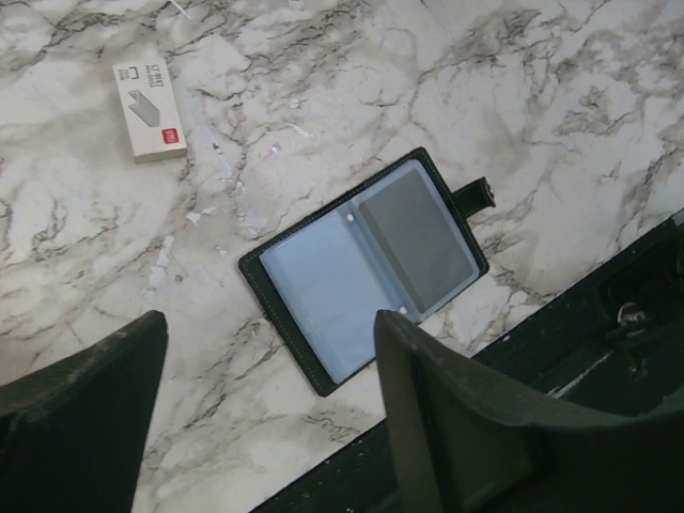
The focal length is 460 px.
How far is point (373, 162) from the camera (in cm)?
31.9
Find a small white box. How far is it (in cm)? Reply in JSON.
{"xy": [149, 95], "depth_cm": 26.2}
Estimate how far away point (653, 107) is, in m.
0.402
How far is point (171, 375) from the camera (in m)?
0.273
